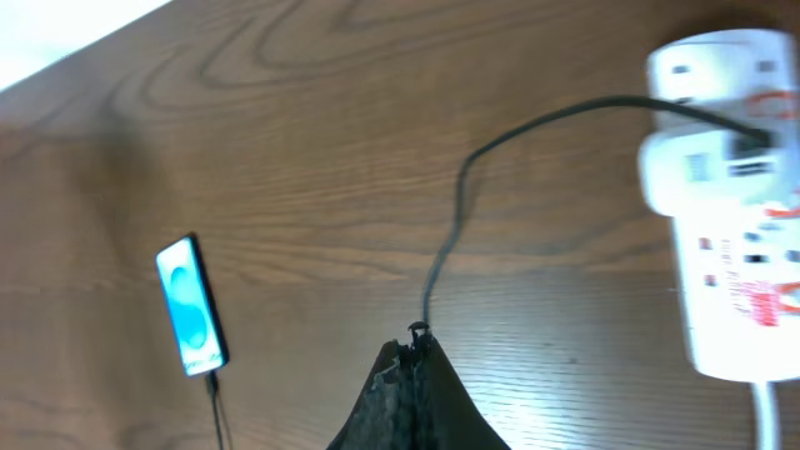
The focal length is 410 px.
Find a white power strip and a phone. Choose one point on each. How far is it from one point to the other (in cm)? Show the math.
White power strip: pixel (720, 185), depth ≈ 21.2 cm
Phone: pixel (179, 261), depth ≈ 48.5 cm
Difference in the image plane ≈ 43.7 cm
Depth difference = 48.5 - 21.2 = 27.3 cm
Distance = √(difference in the image plane² + depth difference²) = √(43.7² + 27.3²) = 51.5 cm
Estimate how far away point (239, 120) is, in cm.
44.3
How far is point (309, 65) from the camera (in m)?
0.399
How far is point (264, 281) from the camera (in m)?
0.434
